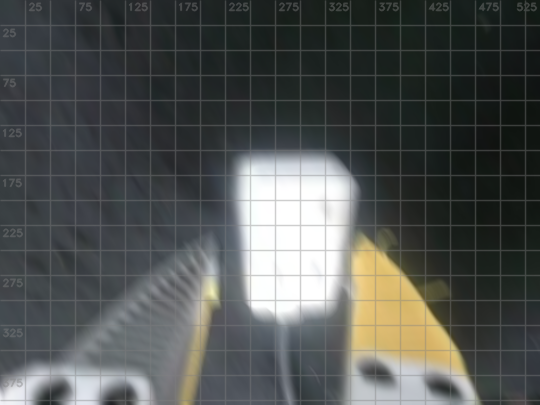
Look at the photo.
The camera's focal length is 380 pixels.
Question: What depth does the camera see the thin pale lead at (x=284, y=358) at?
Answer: 16.9 cm.

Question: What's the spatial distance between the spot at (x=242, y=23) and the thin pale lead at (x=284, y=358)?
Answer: 13.5 cm.

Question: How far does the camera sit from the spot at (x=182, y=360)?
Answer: 8.6 cm.

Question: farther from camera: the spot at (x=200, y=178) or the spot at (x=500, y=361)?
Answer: The spot at (x=500, y=361).

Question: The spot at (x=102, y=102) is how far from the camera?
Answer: 12.0 cm.

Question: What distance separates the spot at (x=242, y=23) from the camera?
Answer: 11.2 cm.

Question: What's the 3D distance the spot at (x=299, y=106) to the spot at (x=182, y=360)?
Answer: 8.0 cm.

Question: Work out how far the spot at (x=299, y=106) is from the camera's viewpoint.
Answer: 12.2 cm.

